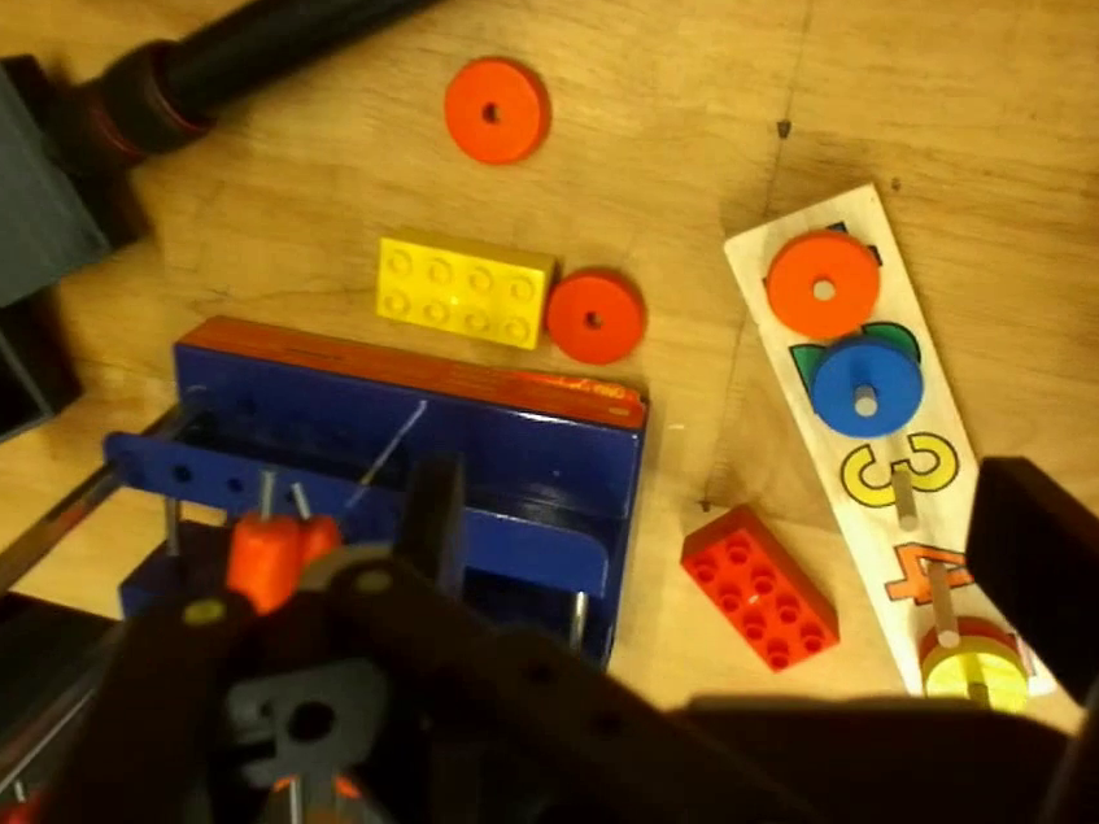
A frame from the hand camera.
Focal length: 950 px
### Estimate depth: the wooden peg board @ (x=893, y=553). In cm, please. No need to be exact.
37

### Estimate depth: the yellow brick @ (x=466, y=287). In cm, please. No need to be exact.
35

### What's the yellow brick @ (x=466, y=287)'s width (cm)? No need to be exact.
3

